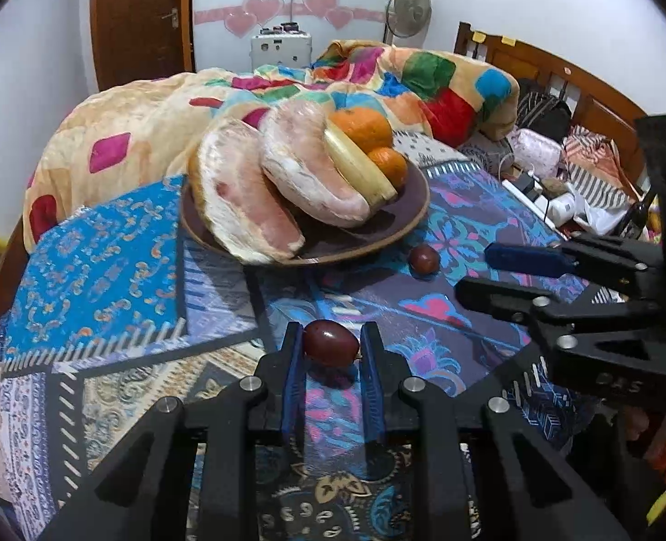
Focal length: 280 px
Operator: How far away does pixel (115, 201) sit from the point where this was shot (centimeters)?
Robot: 21.5
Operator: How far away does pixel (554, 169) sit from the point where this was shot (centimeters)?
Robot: 67.0
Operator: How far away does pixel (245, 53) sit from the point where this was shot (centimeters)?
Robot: 141.4
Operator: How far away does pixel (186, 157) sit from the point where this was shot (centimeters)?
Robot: 37.7
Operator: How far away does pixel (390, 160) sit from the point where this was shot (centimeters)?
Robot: 19.5
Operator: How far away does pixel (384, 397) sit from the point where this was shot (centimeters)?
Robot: 7.5
